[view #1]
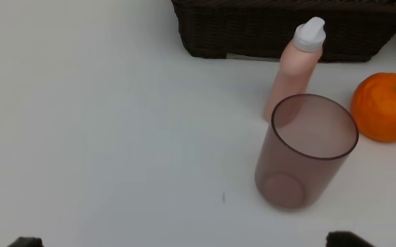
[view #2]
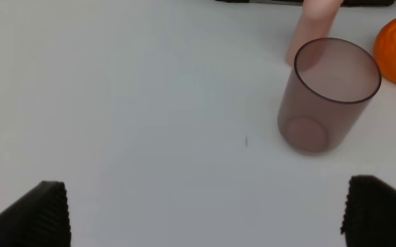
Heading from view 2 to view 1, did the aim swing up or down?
up

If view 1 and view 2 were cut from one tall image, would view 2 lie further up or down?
down

